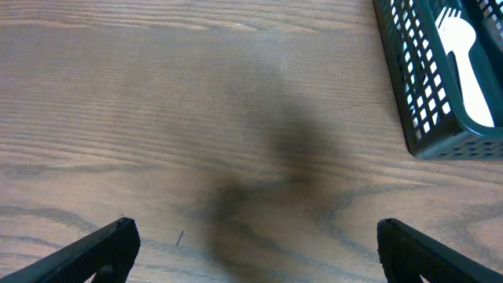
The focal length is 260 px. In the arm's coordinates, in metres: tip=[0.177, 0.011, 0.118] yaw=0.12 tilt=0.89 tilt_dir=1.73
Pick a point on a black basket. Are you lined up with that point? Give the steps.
Black basket: pixel (444, 136)
Spot straight below the gripper: (260, 246)
Gap right in the picture ≈ 0.139 m
Gap up in the picture ≈ 0.074 m
Picture right, in the arm's axes = (cos(yaw), sin(yaw)) = (cos(0.12), sin(0.12)) = (0.993, 0.120)
Picture up, in the arm's axes = (-sin(yaw), cos(yaw)) = (-0.120, 0.993)
Move = gap right × picture right + gap up × picture up = 0.139 × (0.993, 0.120) + 0.074 × (-0.120, 0.993) = (0.129, 0.090) m
Target = tip + move = (0.177, 0.011) + (0.129, 0.090) = (0.306, 0.101) m
Length of the move = √(0.129² + 0.090²) = 0.157 m
Lined up (within 0.02 m)? 0.157 ≥ 0.02, so no
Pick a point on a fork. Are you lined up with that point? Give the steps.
Fork: pixel (457, 31)
Spot straight below the gripper: (260, 246)
Gap right in the picture ≈ 0.225 m
Gap up in the picture ≈ 0.225 m
Picture right, in the arm's axes = (cos(yaw), sin(yaw)) = (cos(0.12), sin(0.12)) = (0.993, 0.120)
Picture up, in the arm's axes = (-sin(yaw), cos(yaw)) = (-0.120, 0.993)
Move = gap right × picture right + gap up × picture up = 0.225 × (0.993, 0.120) + 0.225 × (-0.120, 0.993) = (0.196, 0.250) m
Target = tip + move = (0.177, 0.011) + (0.196, 0.250) = (0.373, 0.261) m
Length of the move = √(0.196² + 0.250²) = 0.318 m
Lined up (within 0.02 m)? 0.318 ≥ 0.02, so no
